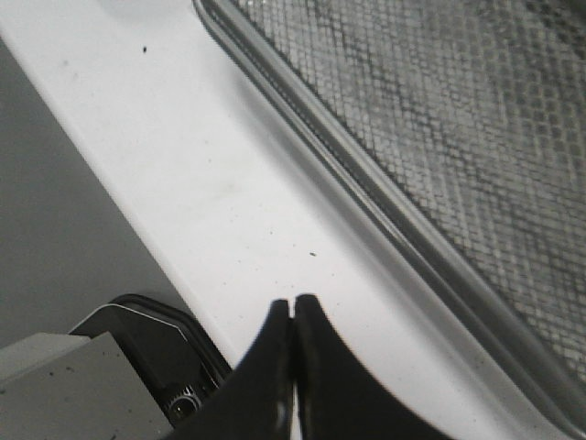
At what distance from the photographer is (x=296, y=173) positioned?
0.726 feet

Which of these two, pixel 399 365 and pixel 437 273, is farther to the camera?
pixel 399 365

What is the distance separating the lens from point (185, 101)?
237 mm

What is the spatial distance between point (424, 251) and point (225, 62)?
144mm

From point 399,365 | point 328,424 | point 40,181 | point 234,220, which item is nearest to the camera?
point 328,424

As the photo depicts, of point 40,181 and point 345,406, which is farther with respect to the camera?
point 40,181

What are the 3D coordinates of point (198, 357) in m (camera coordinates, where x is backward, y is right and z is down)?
(-0.866, -0.176, 0.284)

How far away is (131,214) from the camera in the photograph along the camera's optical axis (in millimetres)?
227

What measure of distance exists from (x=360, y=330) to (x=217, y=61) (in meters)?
0.154

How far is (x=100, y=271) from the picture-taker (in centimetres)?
105.3

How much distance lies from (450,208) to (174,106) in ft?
0.481

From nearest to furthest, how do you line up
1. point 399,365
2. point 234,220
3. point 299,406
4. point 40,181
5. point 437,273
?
point 299,406 → point 437,273 → point 399,365 → point 234,220 → point 40,181

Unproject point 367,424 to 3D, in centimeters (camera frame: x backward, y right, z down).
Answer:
(-6.1, 1.0, 2.9)

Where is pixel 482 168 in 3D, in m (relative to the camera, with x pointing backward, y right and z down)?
(-0.204, 0.086, -0.019)

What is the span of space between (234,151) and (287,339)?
152 mm

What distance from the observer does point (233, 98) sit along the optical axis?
0.766ft

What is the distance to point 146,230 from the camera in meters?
0.224

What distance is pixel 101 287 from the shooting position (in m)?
1.041

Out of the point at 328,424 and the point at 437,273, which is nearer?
the point at 328,424

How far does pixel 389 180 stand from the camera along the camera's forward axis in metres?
0.186

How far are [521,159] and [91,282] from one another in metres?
1.034

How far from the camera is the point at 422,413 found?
0.193 metres

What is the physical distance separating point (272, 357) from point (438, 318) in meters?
0.137
